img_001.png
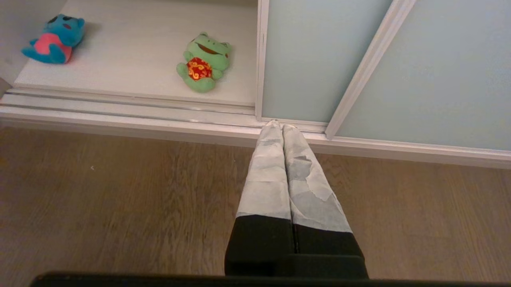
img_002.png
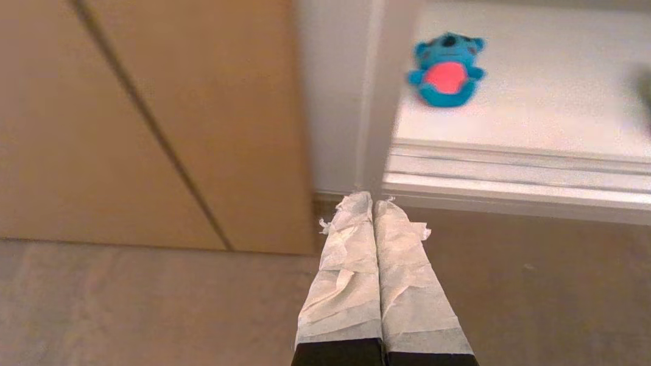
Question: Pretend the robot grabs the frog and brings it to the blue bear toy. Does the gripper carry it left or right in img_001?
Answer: Left

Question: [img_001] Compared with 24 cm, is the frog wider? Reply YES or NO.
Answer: NO

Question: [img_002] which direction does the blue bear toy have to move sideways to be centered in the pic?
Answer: Left

